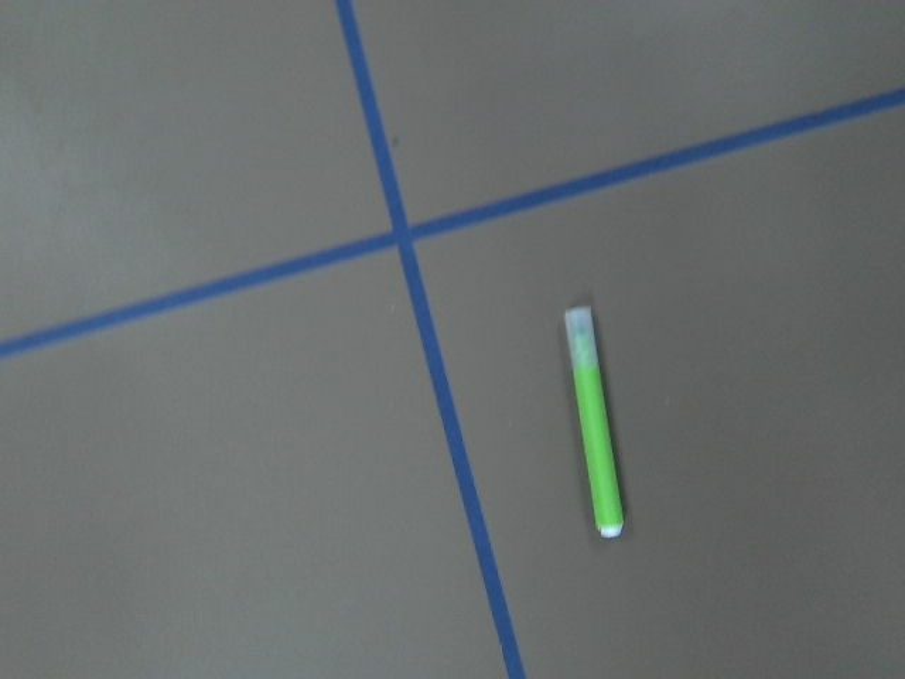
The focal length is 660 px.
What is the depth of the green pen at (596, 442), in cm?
39.8
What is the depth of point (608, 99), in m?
0.418
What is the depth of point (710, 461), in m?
0.403
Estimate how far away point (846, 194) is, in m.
0.407
